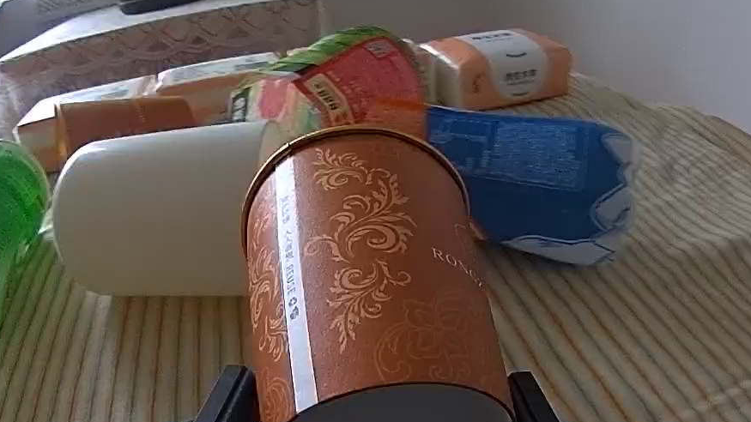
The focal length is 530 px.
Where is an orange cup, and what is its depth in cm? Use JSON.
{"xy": [383, 394], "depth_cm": 9.0}
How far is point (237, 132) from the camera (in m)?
0.201
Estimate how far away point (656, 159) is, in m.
0.334
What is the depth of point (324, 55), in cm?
27.8
